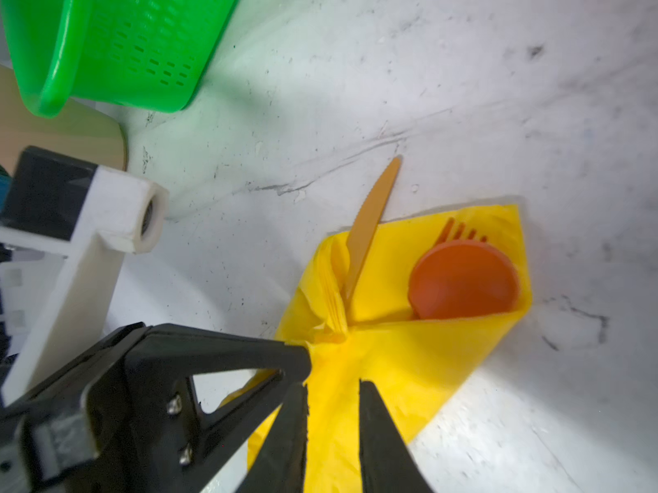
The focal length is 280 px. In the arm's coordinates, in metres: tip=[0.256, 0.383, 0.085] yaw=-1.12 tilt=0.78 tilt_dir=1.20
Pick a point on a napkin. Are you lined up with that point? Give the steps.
Napkin: pixel (401, 349)
Where the gripper would land if lowered straight down: (383, 355)
Offset right in the image ≈ 0.010 m
Offset up in the image ≈ 0.004 m
Image right, in the arm's axes = (cos(yaw), sin(yaw)) = (cos(-1.12), sin(-1.12)) = (0.436, -0.900)
Image up, in the arm's axes = (-sin(yaw), cos(yaw)) = (0.900, 0.436)
Move = offset right * image right + offset up * image up = 0.010 * (0.436, -0.900) + 0.004 * (0.900, 0.436) = (0.008, -0.007) m
New position = tip + move = (0.256, 0.383) + (0.008, -0.007) = (0.264, 0.376) m
Length of the move = sqrt(0.008^2 + (-0.007)^2) = 0.011 m
Lined up (within 0.02 m)? 0.011 < 0.02, so yes
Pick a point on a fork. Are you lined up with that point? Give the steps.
Fork: pixel (461, 230)
Where the gripper would land if lowered straight down: (383, 355)
Offset right in the image ≈ 0.036 m
Offset up in the image ≈ 0.057 m
Image right, in the arm's axes = (cos(yaw), sin(yaw)) = (cos(-1.12), sin(-1.12)) = (0.436, -0.900)
Image up, in the arm's axes = (-sin(yaw), cos(yaw)) = (0.900, 0.436)
Move = offset right * image right + offset up * image up = 0.036 * (0.436, -0.900) + 0.057 * (0.900, 0.436) = (0.067, -0.008) m
New position = tip + move = (0.256, 0.383) + (0.067, -0.008) = (0.323, 0.375) m
Length of the move = sqrt(0.067^2 + (-0.008)^2) = 0.067 m
Lined up (within 0.02 m)? 0.067 >= 0.02, so no
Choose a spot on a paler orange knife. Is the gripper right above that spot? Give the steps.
Paler orange knife: pixel (370, 218)
Where the gripper would land if lowered straight down: (383, 355)
Offset right in the image ≈ -0.010 m
Offset up in the image ≈ 0.066 m
Image right, in the arm's axes = (cos(yaw), sin(yaw)) = (cos(-1.12), sin(-1.12)) = (0.436, -0.900)
Image up, in the arm's axes = (-sin(yaw), cos(yaw)) = (0.900, 0.436)
Move = offset right * image right + offset up * image up = -0.010 * (0.436, -0.900) + 0.066 * (0.900, 0.436) = (0.055, 0.038) m
New position = tip + move = (0.256, 0.383) + (0.055, 0.038) = (0.311, 0.421) m
Length of the move = sqrt(0.055^2 + 0.038^2) = 0.067 m
Lined up (within 0.02 m)? 0.067 >= 0.02, so no
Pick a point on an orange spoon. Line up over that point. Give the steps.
Orange spoon: pixel (462, 279)
Where the gripper would land if lowered straight down: (383, 355)
Offset right in the image ≈ 0.038 m
Offset up in the image ≈ 0.036 m
Image right, in the arm's axes = (cos(yaw), sin(yaw)) = (cos(-1.12), sin(-1.12)) = (0.436, -0.900)
Image up, in the arm's axes = (-sin(yaw), cos(yaw)) = (0.900, 0.436)
Move = offset right * image right + offset up * image up = 0.038 * (0.436, -0.900) + 0.036 * (0.900, 0.436) = (0.049, -0.019) m
New position = tip + move = (0.256, 0.383) + (0.049, -0.019) = (0.305, 0.364) m
Length of the move = sqrt(0.049^2 + (-0.019)^2) = 0.053 m
Lined up to begin with (within 0.02 m)? 0.053 >= 0.02, so no
